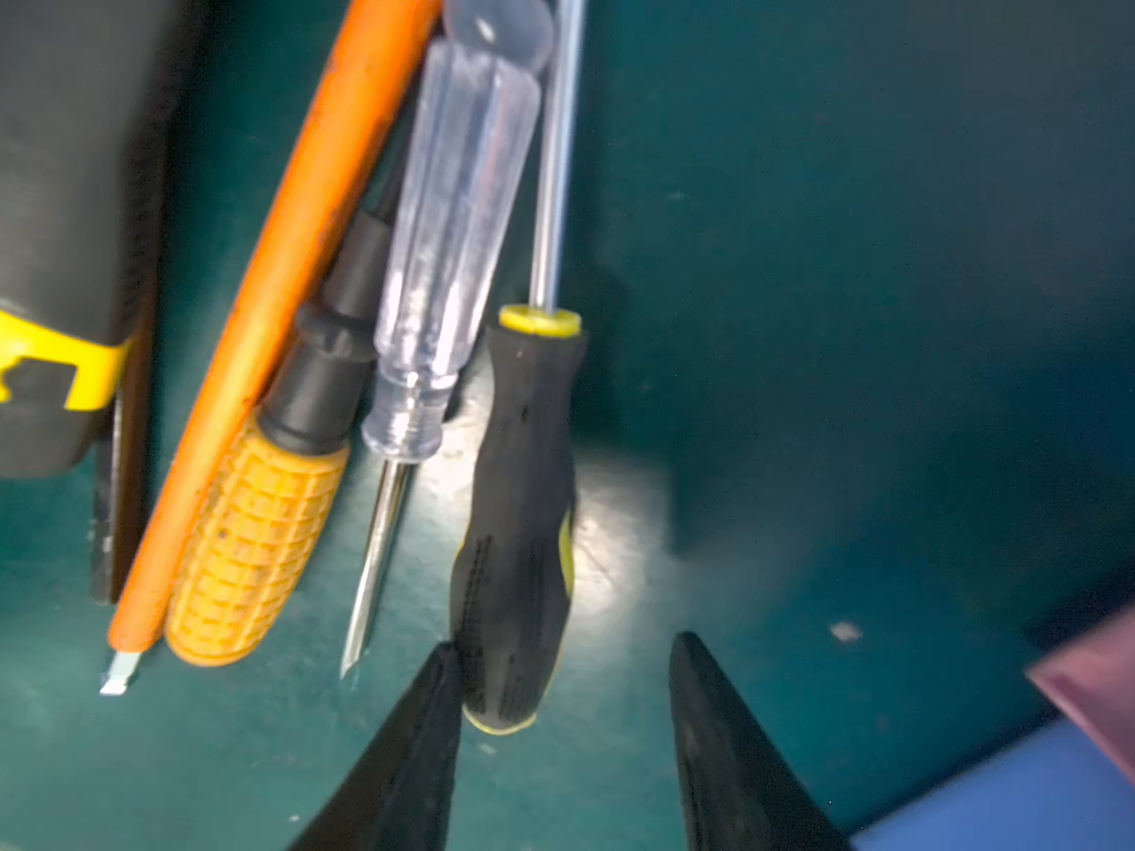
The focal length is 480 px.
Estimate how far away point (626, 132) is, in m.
0.081
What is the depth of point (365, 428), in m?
0.092
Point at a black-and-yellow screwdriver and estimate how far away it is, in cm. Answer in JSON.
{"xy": [513, 565], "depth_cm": 8.5}
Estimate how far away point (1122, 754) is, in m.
0.096
